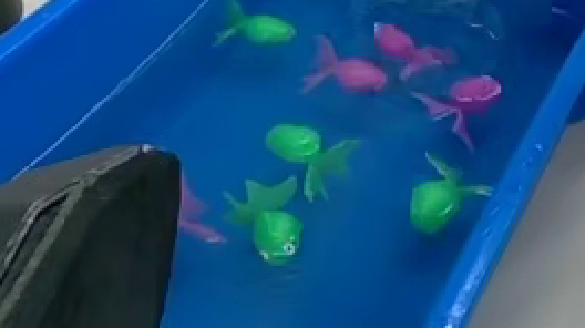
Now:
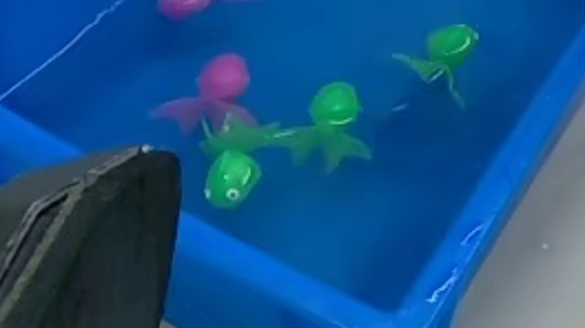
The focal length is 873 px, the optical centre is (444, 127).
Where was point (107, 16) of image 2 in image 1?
[39, 156]
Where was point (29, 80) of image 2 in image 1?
out of view
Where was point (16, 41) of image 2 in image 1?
out of view
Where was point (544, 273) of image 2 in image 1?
out of view
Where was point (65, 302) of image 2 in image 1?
on the gripper
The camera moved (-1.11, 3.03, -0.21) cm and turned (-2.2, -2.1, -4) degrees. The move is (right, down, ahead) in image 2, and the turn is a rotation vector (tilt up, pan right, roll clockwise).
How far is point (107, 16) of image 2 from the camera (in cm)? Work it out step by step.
Match in image 1: (39, 156)
Lens distortion: small
With the camera's turn undone = (39, 156) rotated by (2.2, 2.1, 4) degrees = (77, 96)
Shift in y = 96 - 16 = 80 px
Pixels from centre = 96 - 127 = -31 px
Depth = (focal length * move down - pixels from centre * move ahead) / shift = (873 * 3.03 - (-31) * (-0.21)) / 80 = (2645.19 - 6.51) / 80 = 2638.68 / 80 = 33.0 cm
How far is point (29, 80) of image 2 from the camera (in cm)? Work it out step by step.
Match in image 1: out of view, so can't triangulate
Depth by eye ≈ 30.7 cm
